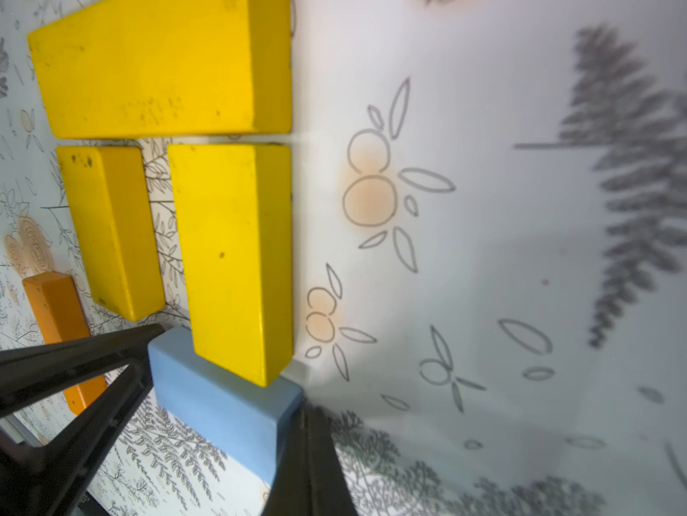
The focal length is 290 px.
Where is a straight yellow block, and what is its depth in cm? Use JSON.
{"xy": [232, 181], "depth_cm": 6.7}
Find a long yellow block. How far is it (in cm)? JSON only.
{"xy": [103, 174], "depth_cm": 9.4}
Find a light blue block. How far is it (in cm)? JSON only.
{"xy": [241, 414], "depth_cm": 8.8}
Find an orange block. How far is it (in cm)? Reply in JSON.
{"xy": [49, 287], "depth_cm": 15.5}
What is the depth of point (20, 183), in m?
0.165
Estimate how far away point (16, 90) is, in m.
0.138
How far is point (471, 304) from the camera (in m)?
0.063
